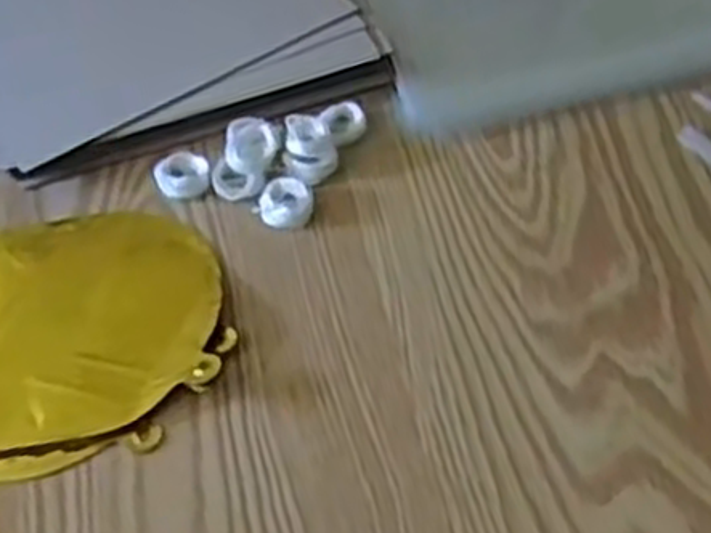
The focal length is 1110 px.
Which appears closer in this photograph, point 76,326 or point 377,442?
point 377,442

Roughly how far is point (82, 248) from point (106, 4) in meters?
0.175

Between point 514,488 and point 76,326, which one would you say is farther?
point 76,326

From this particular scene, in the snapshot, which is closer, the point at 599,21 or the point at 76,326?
the point at 76,326

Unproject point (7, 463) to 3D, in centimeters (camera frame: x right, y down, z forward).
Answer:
(-13.8, 7.8, 45.9)

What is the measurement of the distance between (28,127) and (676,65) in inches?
13.17

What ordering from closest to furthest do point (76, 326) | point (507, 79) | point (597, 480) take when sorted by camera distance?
point (597, 480) < point (76, 326) < point (507, 79)

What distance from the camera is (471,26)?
1.964 ft

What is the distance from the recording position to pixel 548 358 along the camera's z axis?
45.8cm

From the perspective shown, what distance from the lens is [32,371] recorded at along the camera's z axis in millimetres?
480

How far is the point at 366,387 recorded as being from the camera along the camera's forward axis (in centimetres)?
46.1

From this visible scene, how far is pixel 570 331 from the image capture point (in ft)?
1.527

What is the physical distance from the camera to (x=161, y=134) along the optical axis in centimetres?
57.9

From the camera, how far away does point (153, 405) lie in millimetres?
460

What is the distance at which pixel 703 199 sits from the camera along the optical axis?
507 mm

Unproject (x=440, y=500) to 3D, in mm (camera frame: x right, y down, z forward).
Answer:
(33, 89, 423)

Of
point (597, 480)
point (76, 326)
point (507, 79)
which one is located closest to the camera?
point (597, 480)

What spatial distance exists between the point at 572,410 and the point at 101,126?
11.37 inches

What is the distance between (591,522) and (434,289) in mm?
128

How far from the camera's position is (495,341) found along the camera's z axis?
1.532ft

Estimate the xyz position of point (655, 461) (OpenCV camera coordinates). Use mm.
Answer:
(116, 75, 421)

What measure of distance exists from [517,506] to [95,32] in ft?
1.187

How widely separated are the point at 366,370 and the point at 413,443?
0.137ft
